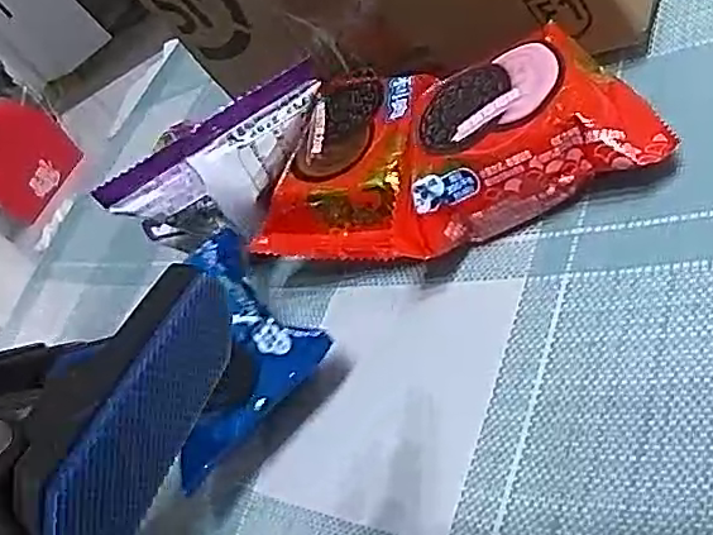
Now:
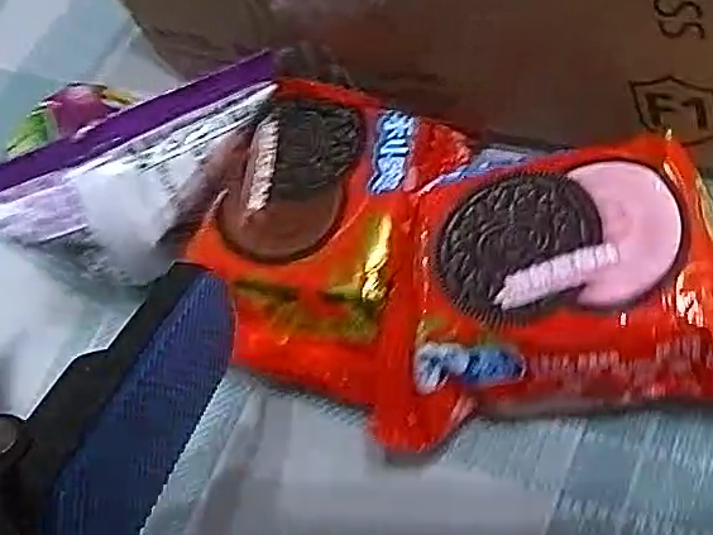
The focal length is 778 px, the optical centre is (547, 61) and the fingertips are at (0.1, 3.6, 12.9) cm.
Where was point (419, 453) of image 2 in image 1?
[428, 261]
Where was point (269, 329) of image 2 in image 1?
[333, 229]
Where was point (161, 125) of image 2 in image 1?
[247, 119]
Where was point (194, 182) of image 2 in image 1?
[275, 153]
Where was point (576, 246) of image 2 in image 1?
[496, 96]
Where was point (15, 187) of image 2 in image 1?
[154, 180]
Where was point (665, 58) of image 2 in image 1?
out of view
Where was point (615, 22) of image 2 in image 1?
out of view
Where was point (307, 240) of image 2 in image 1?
[349, 160]
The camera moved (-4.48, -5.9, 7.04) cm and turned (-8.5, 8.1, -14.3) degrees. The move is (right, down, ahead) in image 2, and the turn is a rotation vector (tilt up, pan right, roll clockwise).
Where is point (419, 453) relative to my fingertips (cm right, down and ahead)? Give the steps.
Match in image 1: (428, 261)
Lens distortion: too large to triangulate
Estimated depth ≈ 13.9 cm
Right of the camera ≈ -2.5 cm
Down from the camera ≈ 7.8 cm
From the fingertips = (right, down, depth) - fingertips = (-2.5, 7.8, 13.9) - (0.1, 3.6, 12.9) = (-2.6, 4.2, 1.0) cm
If I closed now, would that point be between the fingertips? no
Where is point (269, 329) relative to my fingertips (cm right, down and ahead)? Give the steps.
Match in image 1: (333, 229)
Lens distortion: large, but it has little effect on this depth
With the camera's turn undone = (333, 229) rotated by (8.5, -8.1, 14.3) degrees = (192, 44)
Shift in y = 44 - 329 = -285 px
Pixels from centre = 44 - 61 = -17 px
Depth = (focal length · move down - pixels from centre · move ahead) / shift = (778 · (-5.9) - (-17) · 7.04) / (-285) = (-4590.2 - (-119.68)) / (-285) = -4470.52 / (-285) = 15.7 cm
Right of the camera ≈ -6.1 cm
Down from the camera ≈ 5.9 cm
From the fingertips = (right, down, depth) - fingertips = (-6.1, 5.9, 15.7) - (0.1, 3.6, 12.9) = (-6.2, 2.3, 2.8) cm
If I closed now, would that point be between the fingertips? no
